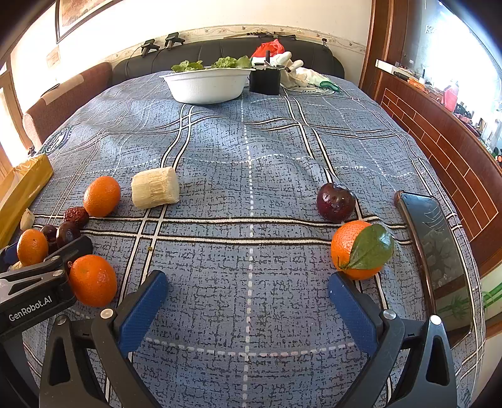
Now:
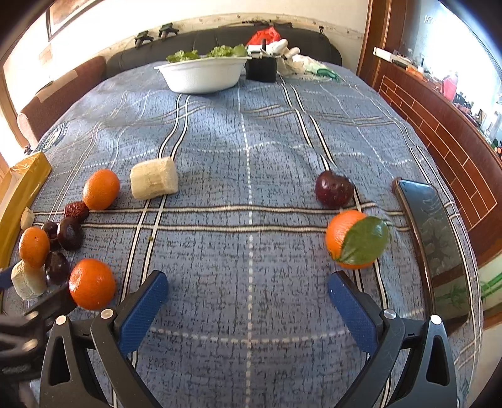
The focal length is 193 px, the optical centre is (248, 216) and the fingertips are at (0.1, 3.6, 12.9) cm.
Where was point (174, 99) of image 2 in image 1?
[177, 108]
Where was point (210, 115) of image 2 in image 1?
[214, 126]
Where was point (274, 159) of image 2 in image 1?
[276, 172]
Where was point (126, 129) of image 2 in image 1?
[129, 137]
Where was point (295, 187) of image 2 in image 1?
[296, 200]
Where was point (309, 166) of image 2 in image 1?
[312, 178]
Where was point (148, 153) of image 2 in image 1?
[151, 162]
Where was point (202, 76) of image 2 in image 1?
[206, 86]
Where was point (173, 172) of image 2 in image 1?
[174, 182]
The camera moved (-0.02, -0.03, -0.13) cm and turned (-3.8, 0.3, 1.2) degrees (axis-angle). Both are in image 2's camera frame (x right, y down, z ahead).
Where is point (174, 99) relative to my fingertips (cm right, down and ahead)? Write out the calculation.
Match in image 1: (177, 108)
Lens distortion: too large to triangulate
Depth ~ 21.7 cm
Right of the camera ~ -10.2 cm
Down from the camera ~ -16.3 cm
Offset = (right, down, depth) - fingertips = (-10.2, -16.3, 21.7) - (0.1, 3.6, 12.9) = (-10.3, -19.9, 8.8) cm
Would closing now pinch that exact spot? no
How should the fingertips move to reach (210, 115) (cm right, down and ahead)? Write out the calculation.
Match in image 1: (214, 126)
Lens distortion: too large to triangulate
Depth ~ 19.2 cm
Right of the camera ~ -4.2 cm
Down from the camera ~ -11.3 cm
Offset = (right, down, depth) - fingertips = (-4.2, -11.3, 19.2) - (0.1, 3.6, 12.9) = (-4.3, -14.9, 6.3) cm
Would closing now pinch that exact spot? no
